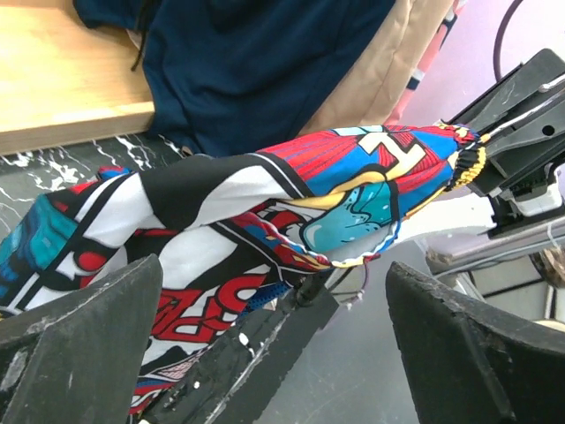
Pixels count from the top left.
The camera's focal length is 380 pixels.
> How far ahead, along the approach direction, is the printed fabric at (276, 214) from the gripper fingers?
1.1 in
